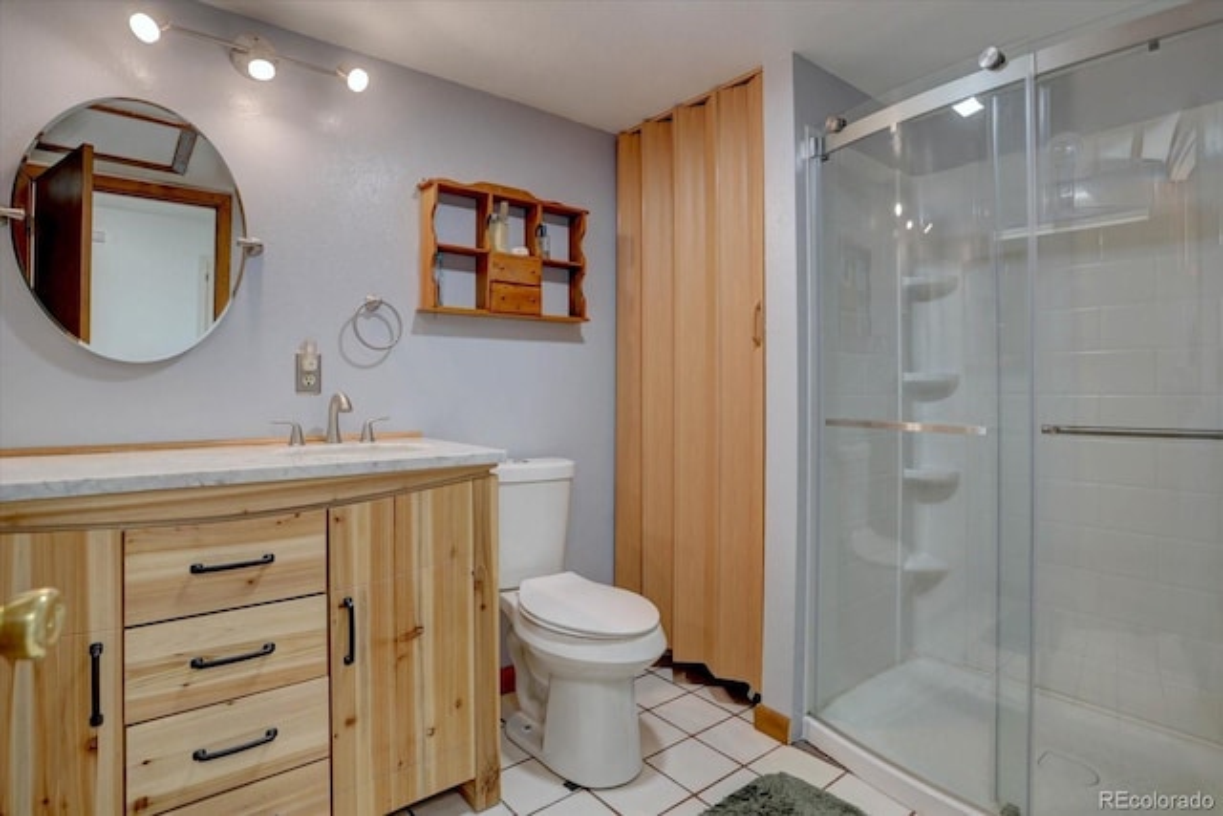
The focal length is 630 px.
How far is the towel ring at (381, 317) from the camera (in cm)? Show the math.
Opposite edges: (356, 309), (399, 342)
Real size ≈ 17.8 cm
Size in pixels = √((399 − 356)² + (342 − 309)²) = 54 px
Distance from the camera = focal length × real size / size in pixels = 630 × 17.8 / 54 = 207.7 cm
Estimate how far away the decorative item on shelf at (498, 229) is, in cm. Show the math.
Opposite edges: (501, 201), (501, 251)
Real size ≈ 18.0 cm
Size in pixels = 251 − 201 = 50 px
Distance from the camera = focal length × real size / size in pixels = 630 × 18.0 / 50 = 226.8 cm
